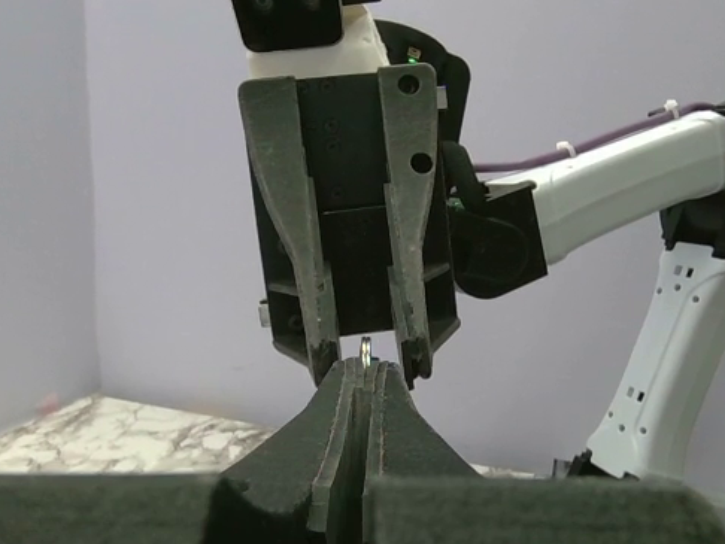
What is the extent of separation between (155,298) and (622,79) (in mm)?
738

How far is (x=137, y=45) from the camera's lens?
2.885 ft

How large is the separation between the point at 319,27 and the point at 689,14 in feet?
1.984

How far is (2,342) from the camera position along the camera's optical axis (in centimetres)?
81.5

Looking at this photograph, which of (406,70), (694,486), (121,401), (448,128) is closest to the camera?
(406,70)

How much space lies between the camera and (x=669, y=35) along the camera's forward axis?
2.168ft

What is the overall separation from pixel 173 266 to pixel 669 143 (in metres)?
0.742

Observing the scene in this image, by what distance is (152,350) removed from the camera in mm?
959

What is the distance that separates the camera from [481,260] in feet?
1.098

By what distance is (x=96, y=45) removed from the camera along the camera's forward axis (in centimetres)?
89.6

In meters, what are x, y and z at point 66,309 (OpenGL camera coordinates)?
(-0.455, -0.058, -0.918)

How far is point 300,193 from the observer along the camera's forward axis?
20.0cm

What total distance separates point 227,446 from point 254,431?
2.22 inches

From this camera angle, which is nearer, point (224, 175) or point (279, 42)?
point (279, 42)

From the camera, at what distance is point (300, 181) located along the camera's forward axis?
20.2 cm

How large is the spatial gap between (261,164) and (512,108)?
58.7cm

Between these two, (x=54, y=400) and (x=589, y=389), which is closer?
(x=589, y=389)

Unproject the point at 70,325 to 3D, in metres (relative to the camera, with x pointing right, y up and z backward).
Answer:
(-0.454, -0.085, -0.928)

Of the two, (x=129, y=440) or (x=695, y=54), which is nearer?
(x=695, y=54)

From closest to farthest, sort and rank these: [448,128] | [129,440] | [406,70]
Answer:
[406,70] → [448,128] → [129,440]

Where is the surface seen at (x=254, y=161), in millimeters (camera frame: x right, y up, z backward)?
(-38, 38, -209)

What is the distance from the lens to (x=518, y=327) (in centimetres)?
77.6

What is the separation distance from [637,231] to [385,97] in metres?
0.602
